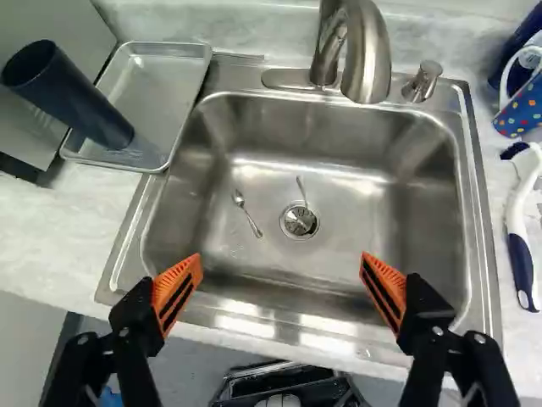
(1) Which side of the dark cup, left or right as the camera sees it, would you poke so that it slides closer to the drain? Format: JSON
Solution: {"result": "left"}
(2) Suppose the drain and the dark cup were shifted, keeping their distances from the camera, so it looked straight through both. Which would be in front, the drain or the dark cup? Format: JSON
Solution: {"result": "the dark cup"}
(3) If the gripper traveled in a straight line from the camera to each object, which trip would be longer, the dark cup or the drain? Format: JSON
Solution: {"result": "the drain"}
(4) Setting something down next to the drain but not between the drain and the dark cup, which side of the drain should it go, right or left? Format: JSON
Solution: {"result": "right"}
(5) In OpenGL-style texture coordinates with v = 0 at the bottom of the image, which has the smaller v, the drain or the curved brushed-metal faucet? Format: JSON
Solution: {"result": "the drain"}
